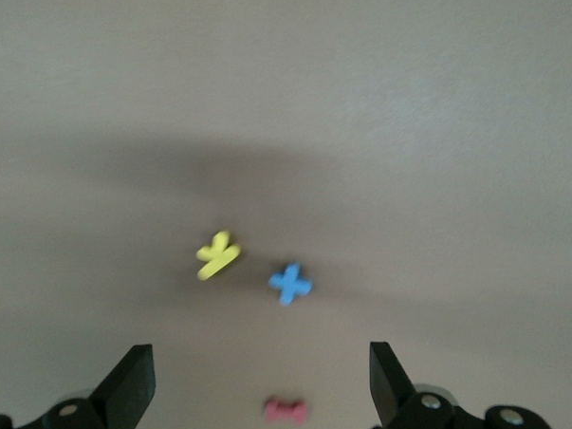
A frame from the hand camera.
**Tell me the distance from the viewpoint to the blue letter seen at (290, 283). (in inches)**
10.5 inches.

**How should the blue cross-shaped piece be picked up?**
Close the gripper gently on opposite sides of it so it doesn't slip or get squashed.

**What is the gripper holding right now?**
The gripper isn't holding anything; its fingers are open.

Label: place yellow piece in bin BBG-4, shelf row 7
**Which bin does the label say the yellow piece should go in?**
Bin BBG-4

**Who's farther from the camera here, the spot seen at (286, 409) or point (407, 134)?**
The spot seen at (286, 409).

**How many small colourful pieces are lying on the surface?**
There are three small colourful pieces.

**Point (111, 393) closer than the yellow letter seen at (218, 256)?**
Yes.

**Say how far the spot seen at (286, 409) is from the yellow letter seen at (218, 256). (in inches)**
5.5 inches.

